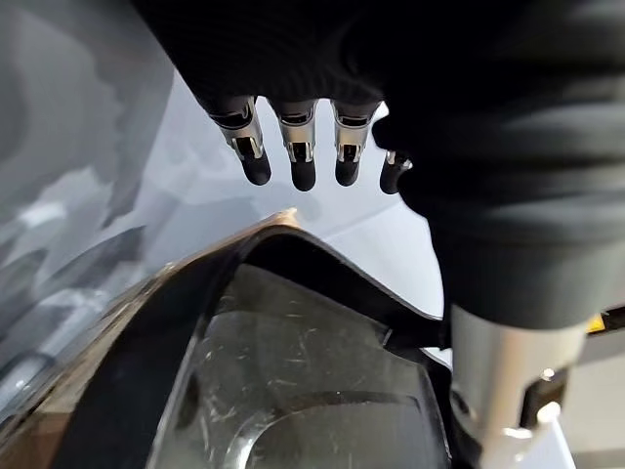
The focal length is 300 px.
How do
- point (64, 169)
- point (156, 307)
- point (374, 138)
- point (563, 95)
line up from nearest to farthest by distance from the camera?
1. point (563, 95)
2. point (374, 138)
3. point (156, 307)
4. point (64, 169)

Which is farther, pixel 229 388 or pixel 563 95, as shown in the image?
pixel 229 388

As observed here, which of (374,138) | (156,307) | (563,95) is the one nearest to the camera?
(563,95)

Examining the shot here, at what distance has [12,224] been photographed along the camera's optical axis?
0.445 feet

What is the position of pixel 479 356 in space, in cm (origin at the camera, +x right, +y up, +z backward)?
(3.8, -2.4, -7.2)

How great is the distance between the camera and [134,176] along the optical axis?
16.9 cm

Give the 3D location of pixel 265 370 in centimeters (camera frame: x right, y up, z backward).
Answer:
(-2.5, -5.4, -13.9)

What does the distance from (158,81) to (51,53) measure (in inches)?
1.75

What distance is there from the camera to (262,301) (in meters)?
0.143

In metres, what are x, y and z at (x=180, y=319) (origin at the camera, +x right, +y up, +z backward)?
(-0.041, -0.020, -0.090)

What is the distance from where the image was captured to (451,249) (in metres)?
0.064

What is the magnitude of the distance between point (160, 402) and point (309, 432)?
9.7cm

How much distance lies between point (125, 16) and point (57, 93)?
0.042 meters

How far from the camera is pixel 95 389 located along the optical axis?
0.295 feet

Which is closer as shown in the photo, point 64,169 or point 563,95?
point 563,95

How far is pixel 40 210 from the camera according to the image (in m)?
0.142

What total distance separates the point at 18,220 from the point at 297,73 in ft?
0.486

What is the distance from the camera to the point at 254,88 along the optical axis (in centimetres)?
8.1

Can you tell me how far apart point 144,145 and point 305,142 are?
0.086 metres

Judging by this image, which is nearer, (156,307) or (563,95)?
(563,95)

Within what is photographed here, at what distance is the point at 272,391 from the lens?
0.462 feet

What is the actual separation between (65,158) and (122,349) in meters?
0.099

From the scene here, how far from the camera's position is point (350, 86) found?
2.93 inches
